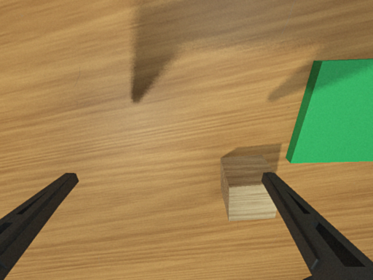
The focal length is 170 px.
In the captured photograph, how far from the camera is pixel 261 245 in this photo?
0.240 m

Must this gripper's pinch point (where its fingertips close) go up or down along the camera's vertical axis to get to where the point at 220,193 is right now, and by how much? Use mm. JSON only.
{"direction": "down", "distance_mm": 41}

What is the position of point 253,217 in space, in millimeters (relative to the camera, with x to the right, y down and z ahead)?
(59, 68, 150)

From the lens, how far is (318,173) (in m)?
0.178

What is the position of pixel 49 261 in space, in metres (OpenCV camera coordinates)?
(-0.211, 0.186, 0.260)

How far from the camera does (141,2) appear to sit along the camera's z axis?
0.111 meters

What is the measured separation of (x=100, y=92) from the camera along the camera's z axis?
0.456ft

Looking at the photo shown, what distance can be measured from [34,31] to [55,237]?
248 mm

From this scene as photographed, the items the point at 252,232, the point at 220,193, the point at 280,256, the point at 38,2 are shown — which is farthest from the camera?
the point at 280,256

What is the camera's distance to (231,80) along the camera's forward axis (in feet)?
0.441

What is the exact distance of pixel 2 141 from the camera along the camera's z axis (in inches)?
6.34

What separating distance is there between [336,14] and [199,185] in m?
0.176

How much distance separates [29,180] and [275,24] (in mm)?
272

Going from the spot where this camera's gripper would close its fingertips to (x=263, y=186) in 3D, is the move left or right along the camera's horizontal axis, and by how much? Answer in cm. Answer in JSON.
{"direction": "right", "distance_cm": 7.0}

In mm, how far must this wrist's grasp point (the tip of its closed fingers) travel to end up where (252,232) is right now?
195

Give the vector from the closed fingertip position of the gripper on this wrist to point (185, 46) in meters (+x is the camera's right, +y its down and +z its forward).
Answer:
(0.008, -0.088, 0.032)

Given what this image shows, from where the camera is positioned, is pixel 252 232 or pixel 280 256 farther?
pixel 280 256

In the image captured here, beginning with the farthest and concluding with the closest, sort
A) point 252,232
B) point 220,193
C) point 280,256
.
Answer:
point 280,256
point 252,232
point 220,193

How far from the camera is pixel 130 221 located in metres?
0.215

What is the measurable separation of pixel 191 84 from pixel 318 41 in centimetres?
9.6

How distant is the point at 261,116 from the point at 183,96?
0.071m

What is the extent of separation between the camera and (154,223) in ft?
0.711

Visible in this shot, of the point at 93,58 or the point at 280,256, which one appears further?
the point at 280,256

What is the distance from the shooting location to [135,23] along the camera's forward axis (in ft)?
0.384

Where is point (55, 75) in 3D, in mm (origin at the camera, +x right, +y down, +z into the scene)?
(-103, -51, 133)

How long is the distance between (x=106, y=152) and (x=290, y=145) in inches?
6.96
